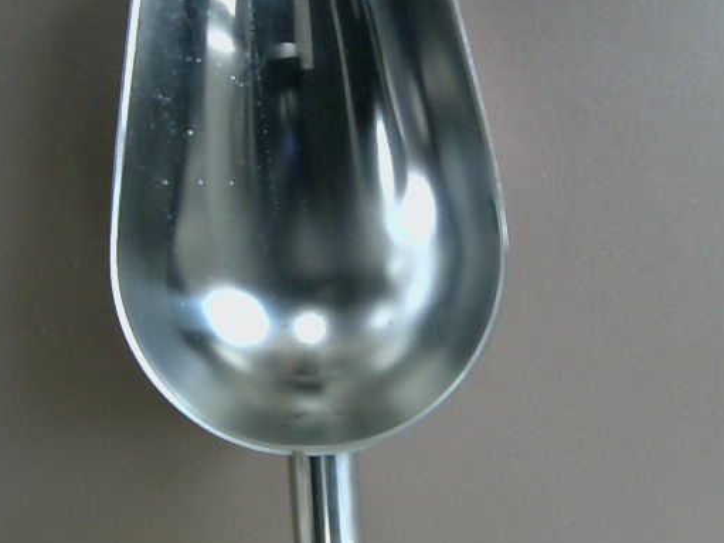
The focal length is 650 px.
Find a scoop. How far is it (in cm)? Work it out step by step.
Pixel: (308, 217)
Opposite edges: (112, 245), (505, 245)
Span in pixels = 505 − 112 = 393 px
Real span ≈ 9.4 cm
Distance from the camera = focal length × real span ÷ span in pixels = 650 × 9.4 ÷ 393 = 15.5 cm
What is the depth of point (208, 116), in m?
0.160
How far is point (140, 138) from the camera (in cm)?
15.6
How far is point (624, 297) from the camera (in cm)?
20.3
